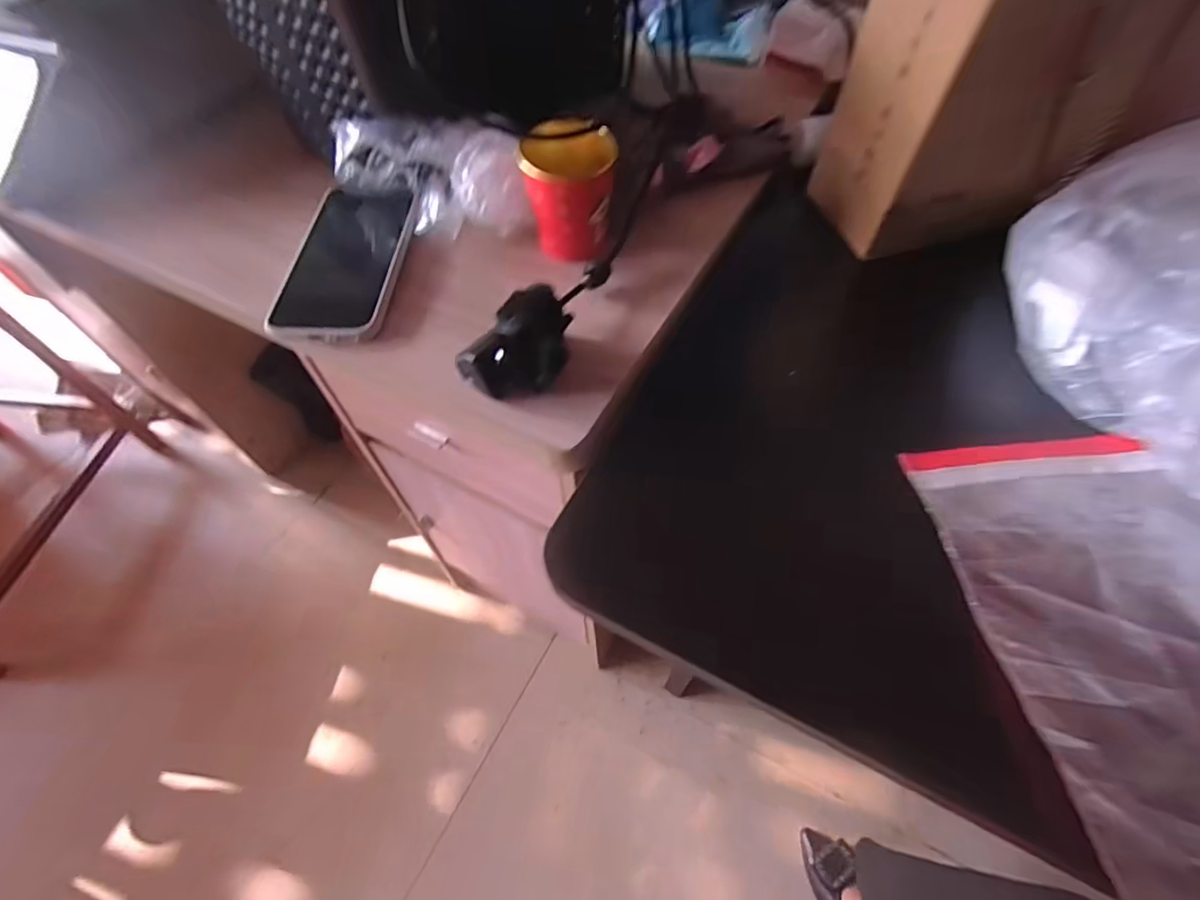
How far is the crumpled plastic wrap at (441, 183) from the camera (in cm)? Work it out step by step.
Endpoints: (334, 172), (523, 184)
Real size: about 14.3 cm
Size in pixels = sqrt((523 - 334)^2 + (184 - 172)^2) = 189 px
Focal length: about 550 px
Depth = focal length * real size / size in pixels = 550 * 14.3 / 189 = 41.6 cm
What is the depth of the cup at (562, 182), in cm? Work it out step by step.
Endpoints: (569, 119), (569, 263)
Real size: about 10.3 cm
Size in pixels = 263 - 119 = 144 px
Depth = focal length * real size / size in pixels = 550 * 10.3 / 144 = 39.3 cm
